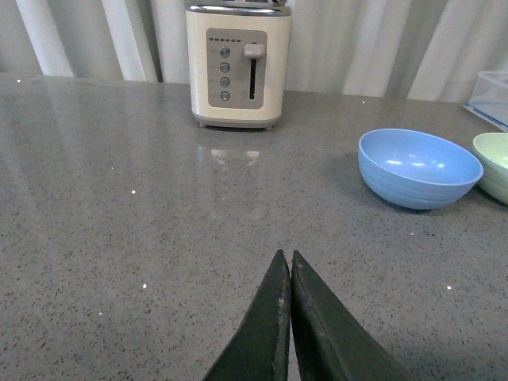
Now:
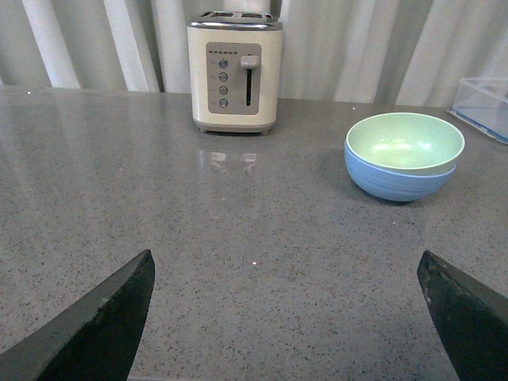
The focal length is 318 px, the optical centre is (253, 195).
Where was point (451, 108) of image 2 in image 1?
[467, 103]
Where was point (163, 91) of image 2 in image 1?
[161, 81]
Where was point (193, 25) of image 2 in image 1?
[192, 8]
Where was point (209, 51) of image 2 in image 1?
[209, 39]
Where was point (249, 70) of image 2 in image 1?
[253, 60]
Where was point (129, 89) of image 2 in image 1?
[125, 78]
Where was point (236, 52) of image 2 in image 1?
[239, 40]
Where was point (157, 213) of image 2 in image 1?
[150, 220]
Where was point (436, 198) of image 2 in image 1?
[456, 205]
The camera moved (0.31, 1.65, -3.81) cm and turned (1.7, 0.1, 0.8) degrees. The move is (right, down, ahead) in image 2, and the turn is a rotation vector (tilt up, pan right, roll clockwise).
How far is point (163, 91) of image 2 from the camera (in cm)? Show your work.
Match in image 1: (161, 81)
Lens distortion: small
Without the rotation = (161, 81) rotated by (-1.7, -0.1, -0.8) degrees = (160, 93)
Shift in x = 160 - 163 = -3 px, too small to triangulate
Depth ≈ 84.4 cm
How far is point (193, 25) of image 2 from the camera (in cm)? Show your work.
Match in image 1: (192, 8)
Lens distortion: small
Without the rotation = (192, 8) rotated by (-1.7, -0.1, -0.8) degrees = (190, 21)
Shift in y = 21 - 25 = -4 px, too small to triangulate
Depth ≈ 48.1 cm
